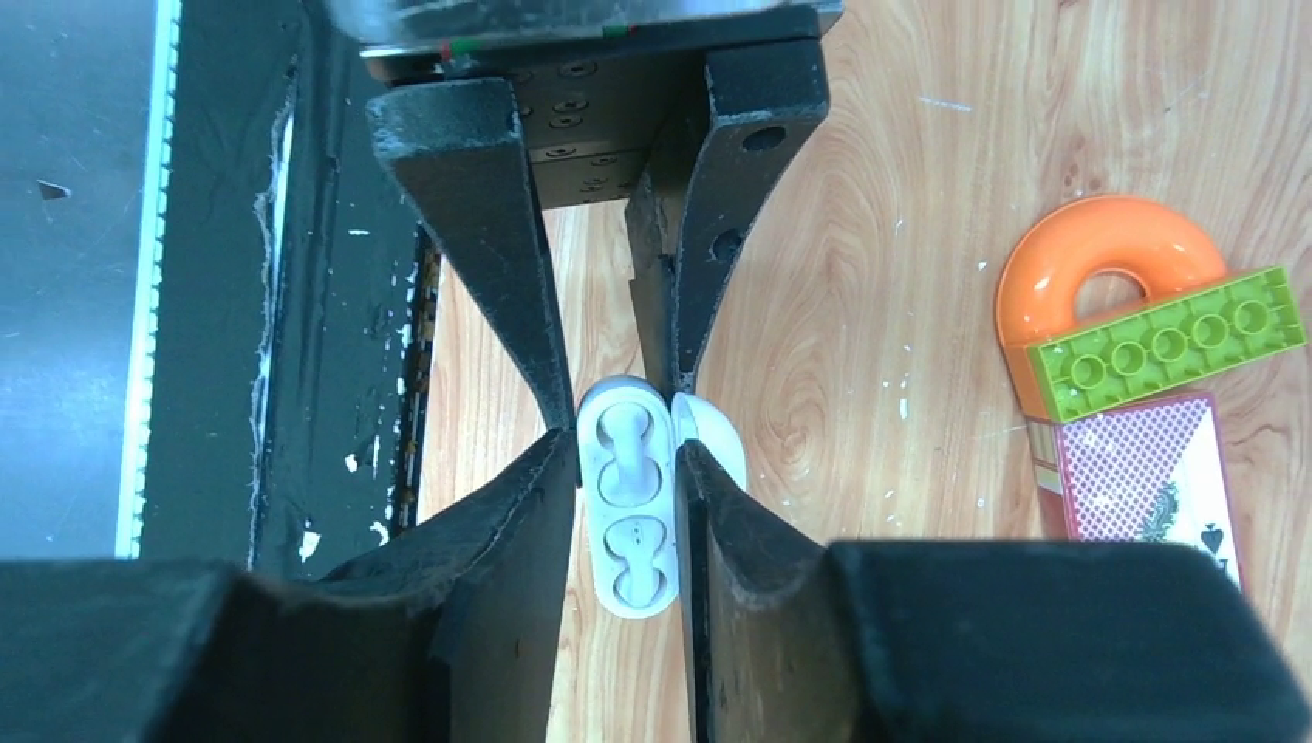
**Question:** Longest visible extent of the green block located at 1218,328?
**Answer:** about 0.099 m

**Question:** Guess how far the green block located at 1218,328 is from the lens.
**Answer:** about 0.253 m

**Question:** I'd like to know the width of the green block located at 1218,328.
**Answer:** about 0.033 m

